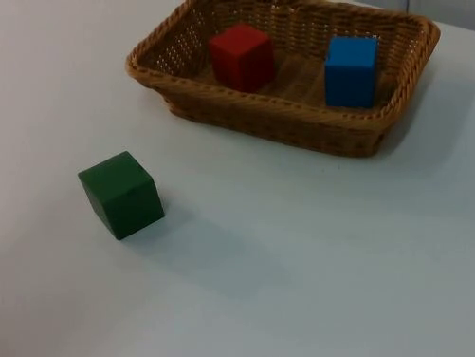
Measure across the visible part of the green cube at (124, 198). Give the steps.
Physical span ≈ 6.9 cm
Opposite edges: (106, 159), (140, 229)
Span in pixels = √((140 - 106)² + (229 - 159)²) = 78 px
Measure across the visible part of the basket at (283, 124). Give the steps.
Physical span ≈ 29.7 cm
Opposite edges: (137, 44), (413, 91)
Span in pixels = √((413 - 137)² + (91 - 44)²) = 280 px
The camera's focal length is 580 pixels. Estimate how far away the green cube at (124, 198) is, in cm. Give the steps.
Depth = focal length × physical span / span in pixels = 580 × 6.9 / 78 = 51.3 cm
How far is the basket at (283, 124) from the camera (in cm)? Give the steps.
Depth = focal length × physical span / span in pixels = 580 × 29.7 / 280 = 61.5 cm
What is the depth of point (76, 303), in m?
0.48
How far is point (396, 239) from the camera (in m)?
0.51
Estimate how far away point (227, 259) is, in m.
0.50
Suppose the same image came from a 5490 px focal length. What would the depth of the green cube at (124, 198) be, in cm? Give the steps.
Depth = focal length × physical span / span in pixels = 5490 × 6.9 / 78 = 485.7 cm
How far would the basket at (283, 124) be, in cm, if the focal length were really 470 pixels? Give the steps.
Depth = focal length × physical span / span in pixels = 470 × 29.7 / 280 = 49.9 cm
